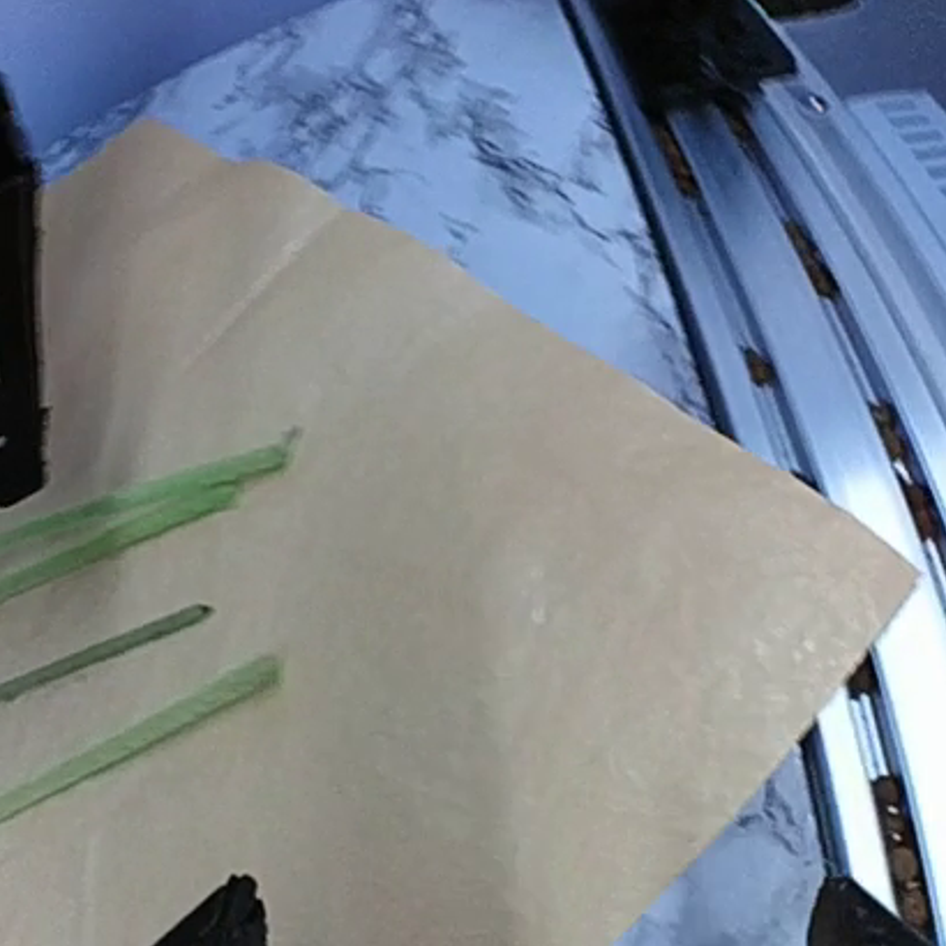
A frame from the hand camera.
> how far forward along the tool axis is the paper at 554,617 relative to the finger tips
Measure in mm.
105
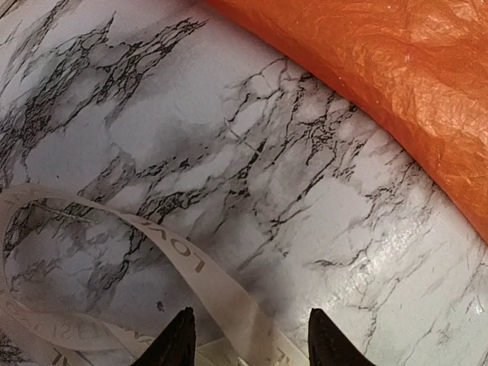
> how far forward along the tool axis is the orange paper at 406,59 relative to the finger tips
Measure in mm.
41
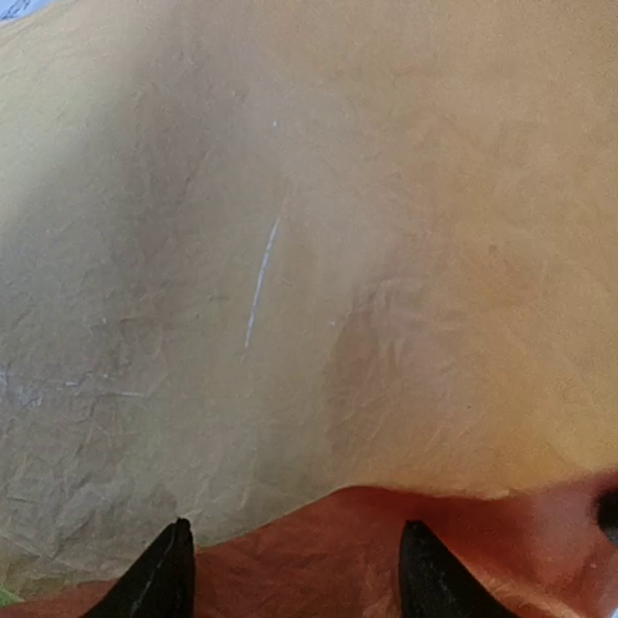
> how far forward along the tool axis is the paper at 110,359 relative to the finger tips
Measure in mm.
38
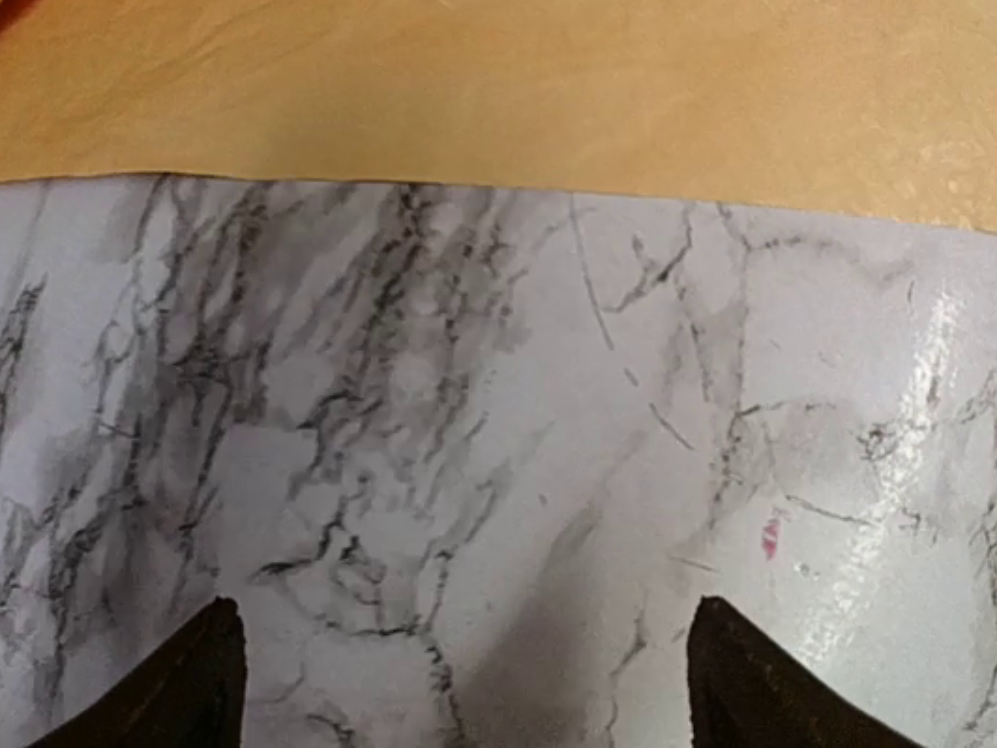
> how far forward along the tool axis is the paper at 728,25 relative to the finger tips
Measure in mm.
118
